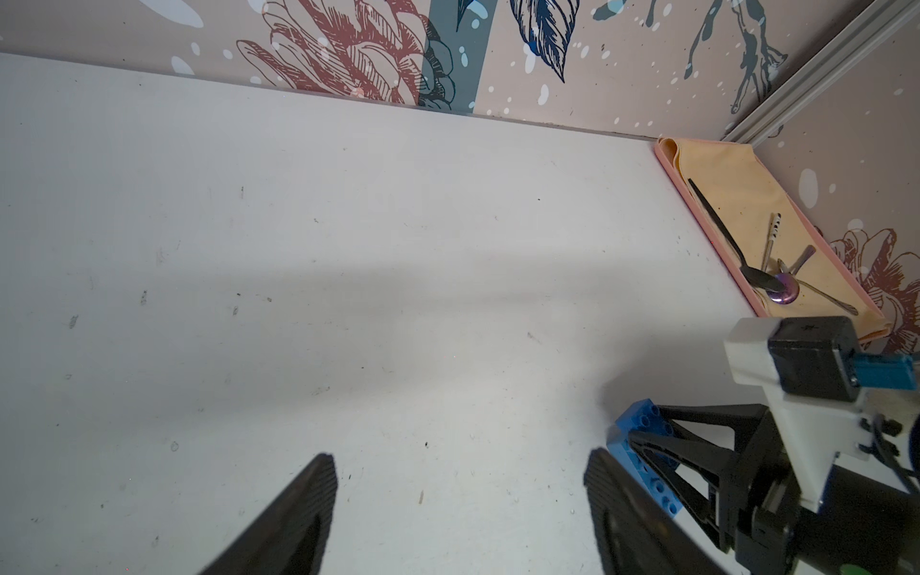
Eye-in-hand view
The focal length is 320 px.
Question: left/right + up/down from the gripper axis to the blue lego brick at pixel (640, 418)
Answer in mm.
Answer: 147 right, then 122 down

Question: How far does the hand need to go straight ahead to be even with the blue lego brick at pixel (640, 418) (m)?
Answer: 0.124

